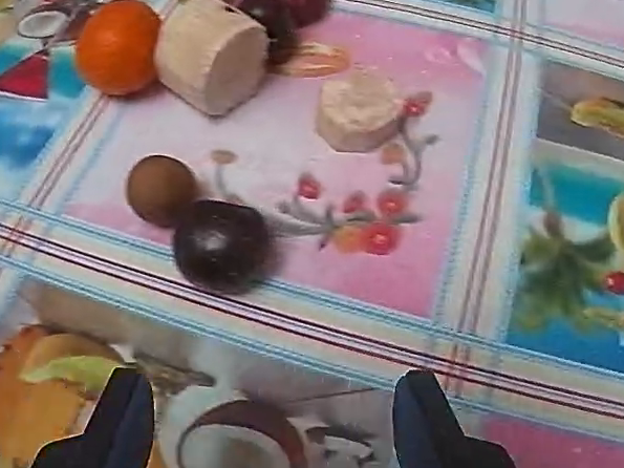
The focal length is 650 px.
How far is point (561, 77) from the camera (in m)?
0.228
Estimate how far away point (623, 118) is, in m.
0.215
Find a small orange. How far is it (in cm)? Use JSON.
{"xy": [115, 40], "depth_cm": 21.2}
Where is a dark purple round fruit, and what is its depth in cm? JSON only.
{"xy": [220, 243], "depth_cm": 17.3}
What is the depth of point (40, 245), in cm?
19.9
